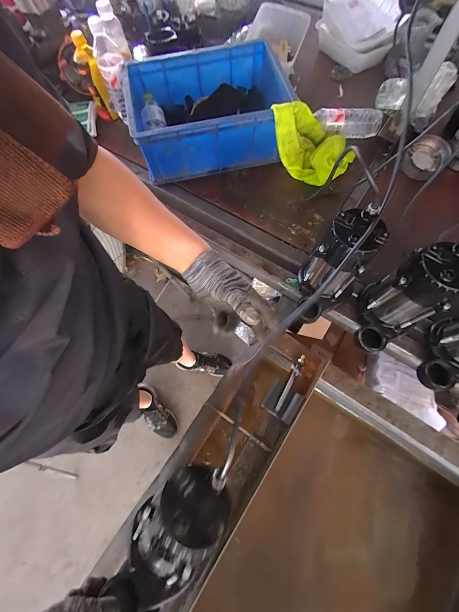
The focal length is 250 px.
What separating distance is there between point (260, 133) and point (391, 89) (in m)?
0.354

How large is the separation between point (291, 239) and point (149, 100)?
0.550 metres

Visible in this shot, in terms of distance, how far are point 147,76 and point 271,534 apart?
4.181 feet

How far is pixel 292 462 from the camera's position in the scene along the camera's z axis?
74.4cm

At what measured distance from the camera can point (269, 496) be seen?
0.706m

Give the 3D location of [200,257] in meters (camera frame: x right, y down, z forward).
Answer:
(-0.044, -0.075, 0.389)

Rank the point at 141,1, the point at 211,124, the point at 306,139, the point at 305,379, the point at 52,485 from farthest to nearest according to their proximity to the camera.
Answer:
1. the point at 52,485
2. the point at 141,1
3. the point at 306,139
4. the point at 211,124
5. the point at 305,379

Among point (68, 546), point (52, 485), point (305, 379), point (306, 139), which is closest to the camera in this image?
point (305, 379)

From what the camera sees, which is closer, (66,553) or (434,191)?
(434,191)

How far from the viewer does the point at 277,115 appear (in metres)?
0.589

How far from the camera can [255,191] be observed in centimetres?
69.4

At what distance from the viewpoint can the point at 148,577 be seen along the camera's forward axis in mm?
371

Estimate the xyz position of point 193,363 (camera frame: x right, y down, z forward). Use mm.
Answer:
(-82, 130, 572)

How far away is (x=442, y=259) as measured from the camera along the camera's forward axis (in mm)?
374

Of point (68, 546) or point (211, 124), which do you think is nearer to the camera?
point (211, 124)

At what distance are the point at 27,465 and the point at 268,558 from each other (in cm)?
127.7

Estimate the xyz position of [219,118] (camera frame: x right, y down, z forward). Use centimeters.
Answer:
(-2.4, -42.8, 58.2)

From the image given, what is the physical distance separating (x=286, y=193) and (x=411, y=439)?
2.030 feet

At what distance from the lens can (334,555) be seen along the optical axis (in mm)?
612

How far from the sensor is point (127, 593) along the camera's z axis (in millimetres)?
349

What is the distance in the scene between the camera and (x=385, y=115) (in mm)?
691

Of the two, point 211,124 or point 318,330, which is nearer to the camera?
point 211,124

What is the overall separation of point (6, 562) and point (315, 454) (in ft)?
4.311
